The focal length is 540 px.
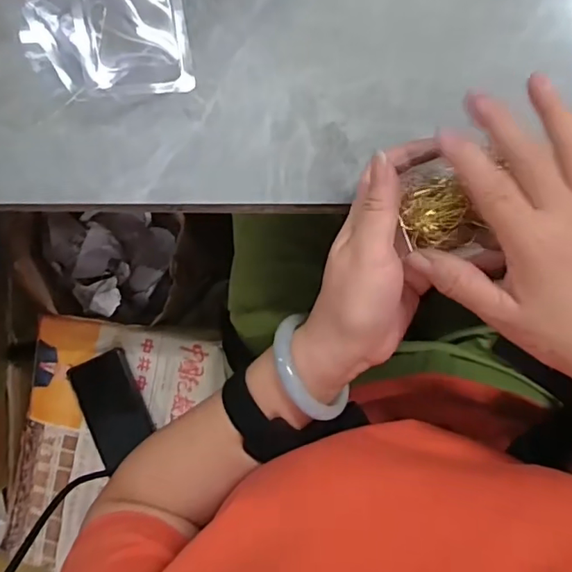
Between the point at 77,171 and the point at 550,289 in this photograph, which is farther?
the point at 77,171

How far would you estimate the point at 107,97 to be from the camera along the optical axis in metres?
0.391

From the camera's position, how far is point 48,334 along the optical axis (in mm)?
704

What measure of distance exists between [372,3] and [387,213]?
16.5 cm

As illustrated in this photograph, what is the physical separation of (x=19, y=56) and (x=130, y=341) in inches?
14.81

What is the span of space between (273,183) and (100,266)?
441 mm

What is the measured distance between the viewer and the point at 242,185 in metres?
0.376

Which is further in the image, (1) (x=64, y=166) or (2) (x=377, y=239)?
(1) (x=64, y=166)

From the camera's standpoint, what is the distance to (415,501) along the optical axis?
11.21 inches

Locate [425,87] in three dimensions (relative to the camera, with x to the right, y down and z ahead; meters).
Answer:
(0.092, -0.131, 0.355)

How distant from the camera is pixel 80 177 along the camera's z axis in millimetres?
402

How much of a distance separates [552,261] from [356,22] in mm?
208

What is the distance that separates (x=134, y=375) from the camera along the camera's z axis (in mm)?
681

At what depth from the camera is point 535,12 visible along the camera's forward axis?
34.4 centimetres

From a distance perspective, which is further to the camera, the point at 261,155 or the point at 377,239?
the point at 261,155

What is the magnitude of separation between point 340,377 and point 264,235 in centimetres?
25.4

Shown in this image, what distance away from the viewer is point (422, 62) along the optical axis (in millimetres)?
356

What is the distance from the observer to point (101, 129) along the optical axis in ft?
1.301

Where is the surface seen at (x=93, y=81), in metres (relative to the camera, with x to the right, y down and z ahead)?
(-0.140, -0.148, 0.390)

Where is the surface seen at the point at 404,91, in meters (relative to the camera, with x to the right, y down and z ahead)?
(0.079, -0.129, 0.358)

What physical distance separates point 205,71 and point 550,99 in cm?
22.5
